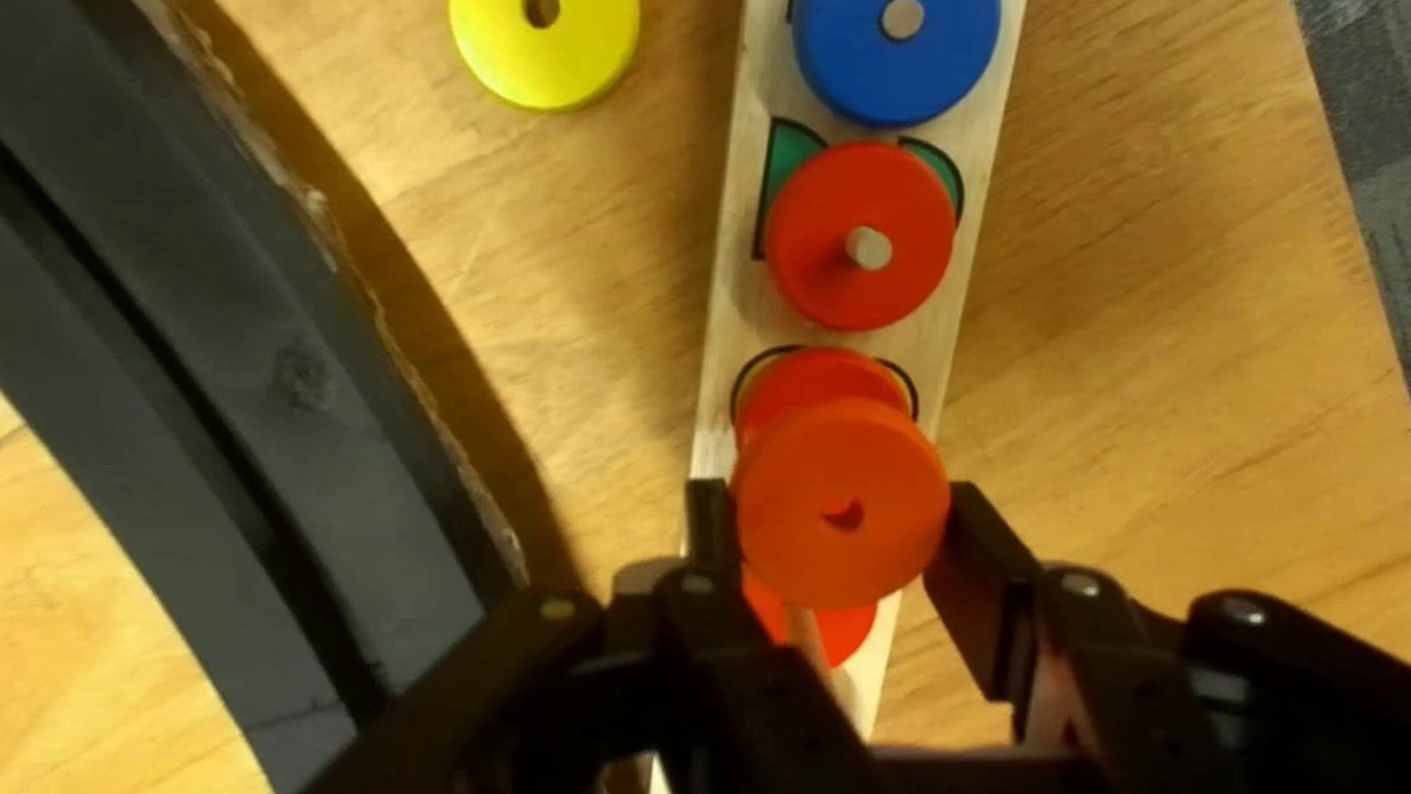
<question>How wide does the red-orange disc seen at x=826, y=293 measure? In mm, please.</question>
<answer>36 mm</answer>
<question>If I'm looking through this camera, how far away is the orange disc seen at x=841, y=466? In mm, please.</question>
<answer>156 mm</answer>
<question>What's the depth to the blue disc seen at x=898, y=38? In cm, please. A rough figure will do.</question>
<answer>17 cm</answer>
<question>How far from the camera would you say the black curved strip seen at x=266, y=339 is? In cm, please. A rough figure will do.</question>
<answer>17 cm</answer>
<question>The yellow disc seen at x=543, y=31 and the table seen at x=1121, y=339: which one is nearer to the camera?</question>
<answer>The yellow disc</answer>
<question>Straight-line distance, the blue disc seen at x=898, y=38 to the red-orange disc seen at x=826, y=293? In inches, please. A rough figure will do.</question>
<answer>2 in</answer>
